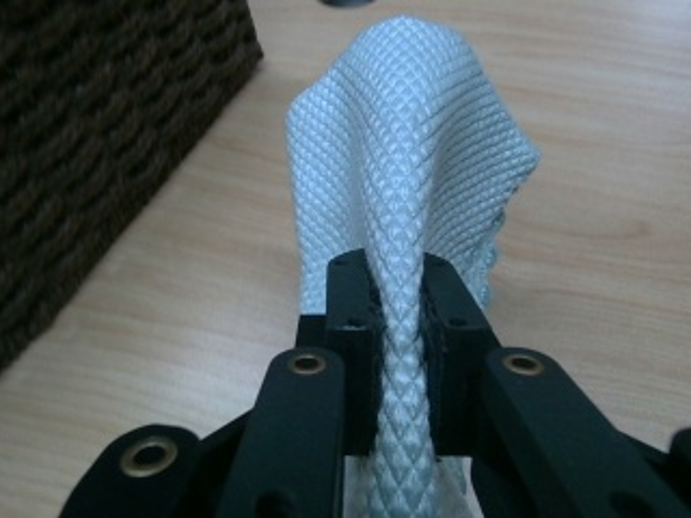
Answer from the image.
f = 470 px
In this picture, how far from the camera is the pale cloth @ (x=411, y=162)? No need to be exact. I'd estimate 0.09 m.
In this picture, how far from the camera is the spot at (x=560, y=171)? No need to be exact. I'd estimate 0.22 m.
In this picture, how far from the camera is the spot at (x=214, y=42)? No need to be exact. I'd estimate 0.23 m.
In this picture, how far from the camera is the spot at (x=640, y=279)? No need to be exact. I'd estimate 0.19 m.
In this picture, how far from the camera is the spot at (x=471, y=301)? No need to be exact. I'd estimate 0.08 m.
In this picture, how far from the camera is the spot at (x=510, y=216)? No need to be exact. I'd estimate 0.21 m.
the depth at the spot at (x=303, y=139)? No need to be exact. Somewhere near 0.15 m.
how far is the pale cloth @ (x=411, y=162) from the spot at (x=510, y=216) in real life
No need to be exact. The distance is about 0.13 m.
